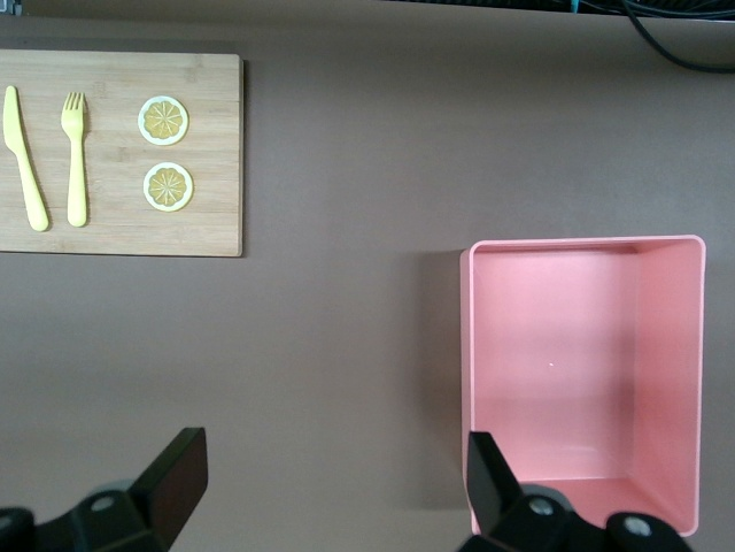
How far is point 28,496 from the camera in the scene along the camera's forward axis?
1.885 ft

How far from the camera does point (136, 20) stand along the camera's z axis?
53.4cm

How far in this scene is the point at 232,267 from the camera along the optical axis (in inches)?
21.78

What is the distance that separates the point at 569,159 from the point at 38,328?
698mm

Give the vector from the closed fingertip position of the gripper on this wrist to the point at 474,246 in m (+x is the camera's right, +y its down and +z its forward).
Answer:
(0.116, -0.091, 0.285)

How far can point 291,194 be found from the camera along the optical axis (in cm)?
54.7

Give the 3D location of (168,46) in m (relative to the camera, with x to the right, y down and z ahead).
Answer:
(-0.246, -0.281, 0.536)

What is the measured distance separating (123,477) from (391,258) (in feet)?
1.48

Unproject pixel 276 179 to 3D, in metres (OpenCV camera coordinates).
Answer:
(-0.116, -0.120, 0.546)

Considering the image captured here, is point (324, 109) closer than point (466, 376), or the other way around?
point (466, 376)

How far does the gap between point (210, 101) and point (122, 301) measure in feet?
0.89

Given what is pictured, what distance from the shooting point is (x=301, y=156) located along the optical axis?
54.4 cm

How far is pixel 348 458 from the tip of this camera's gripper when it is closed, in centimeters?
44.1

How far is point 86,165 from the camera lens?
0.53 meters

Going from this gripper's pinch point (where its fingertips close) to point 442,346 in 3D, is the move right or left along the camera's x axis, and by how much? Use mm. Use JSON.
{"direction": "right", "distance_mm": 102}

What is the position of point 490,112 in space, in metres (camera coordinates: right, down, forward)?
(0.147, -0.202, 0.539)

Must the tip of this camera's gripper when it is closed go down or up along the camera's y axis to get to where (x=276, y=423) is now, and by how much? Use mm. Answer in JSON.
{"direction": "down", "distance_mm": 127}

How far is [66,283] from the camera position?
556mm

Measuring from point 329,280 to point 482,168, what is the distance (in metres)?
0.23

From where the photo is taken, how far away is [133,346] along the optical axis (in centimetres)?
56.1

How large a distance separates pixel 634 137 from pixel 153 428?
2.318 ft

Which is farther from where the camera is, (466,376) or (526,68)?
(526,68)

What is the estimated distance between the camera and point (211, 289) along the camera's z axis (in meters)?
0.56

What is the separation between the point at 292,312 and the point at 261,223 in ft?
0.38
